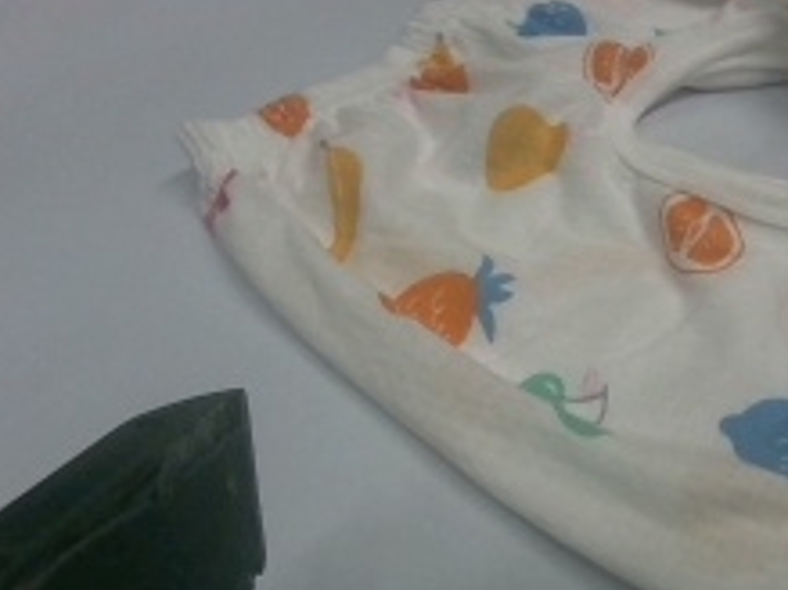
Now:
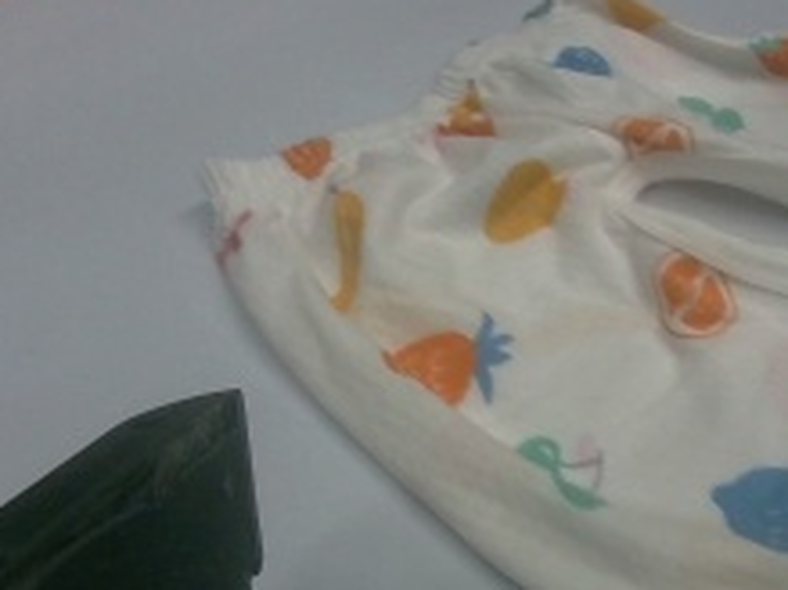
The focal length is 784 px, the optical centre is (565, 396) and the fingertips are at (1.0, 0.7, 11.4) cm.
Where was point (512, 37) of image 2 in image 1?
out of view
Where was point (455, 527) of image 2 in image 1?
[457, 460]
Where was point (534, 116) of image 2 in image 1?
[510, 67]
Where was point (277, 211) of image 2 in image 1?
[263, 169]
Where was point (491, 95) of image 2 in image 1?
[461, 47]
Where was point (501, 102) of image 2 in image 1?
[473, 54]
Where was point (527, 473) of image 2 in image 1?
[530, 407]
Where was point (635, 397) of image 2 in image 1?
[640, 332]
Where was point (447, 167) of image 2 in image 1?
[429, 119]
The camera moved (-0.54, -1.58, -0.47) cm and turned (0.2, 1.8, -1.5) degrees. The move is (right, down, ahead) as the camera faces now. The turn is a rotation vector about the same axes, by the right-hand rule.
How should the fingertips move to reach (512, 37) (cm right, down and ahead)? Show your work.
In image 1: out of view, so can't triangulate
Depth ≈ 31.0 cm
Right of the camera = (x - centre x) × depth / focal length = (512 - 565) × 31.0 / 784 = -2.1 cm
Down from the camera = (y - centre y) × depth / focal length = (37 - 396) × 31.0 / 784 = -14.2 cm
From the fingertips = (right, down, depth) - fingertips = (-2.1, -14.2, 31.0) - (1.0, 0.7, 11.4) = (-3.1, -14.9, 19.6) cm
Would closing now pinch that exact spot? no
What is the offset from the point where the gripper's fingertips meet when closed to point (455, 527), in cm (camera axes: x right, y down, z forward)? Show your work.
In image 1: (457, 460)
Lens distortion: small
Without the rotation = (457, 460) rotated by (-0.2, -1.8, 1.5) degrees = (430, 460)
Parallax in y = 460 - 527 = -67 px
Pixels from centre = 460 - 396 = 64 px
Depth = (focal length × move down - pixels from centre × move ahead) / parallax = (784 × (-1.58) - 64 × (-0.47)) / (-67) = (-1238.72 - (-30.08)) / (-67) = -1208.64 / (-67) = 18.0 cm
Right of the camera = (x - centre x) × depth / focal length = (455 - 565) × 18.0 / 784 = -2.5 cm
Down from the camera = (y - centre y) × depth / focal length = (527 - 396) × 18.0 / 784 = 3.0 cm
From the fingertips = (right, down, depth) - fingertips = (-2.5, 3.0, 18.0) - (1.0, 0.7, 11.4) = (-3.5, 2.3, 6.6) cm
Would closing now pinch that exact spot? no
